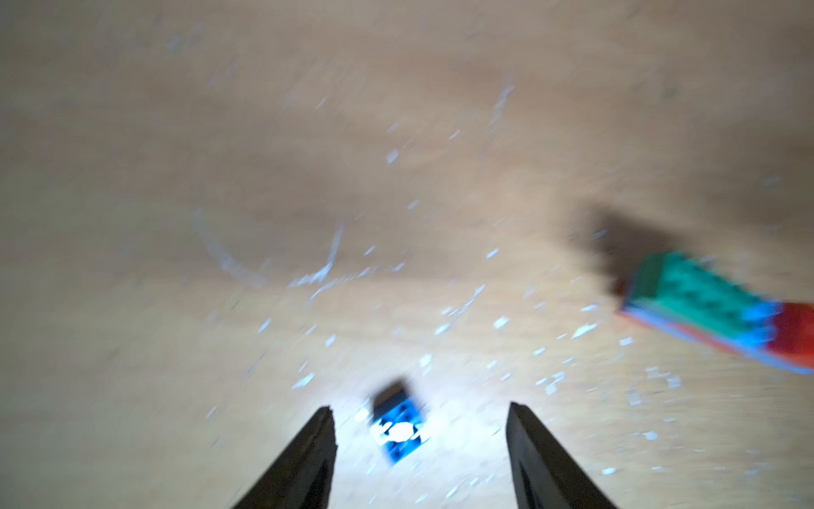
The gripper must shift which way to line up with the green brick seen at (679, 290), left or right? right
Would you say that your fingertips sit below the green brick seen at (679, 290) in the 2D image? yep
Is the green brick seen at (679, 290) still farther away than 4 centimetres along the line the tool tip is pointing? yep
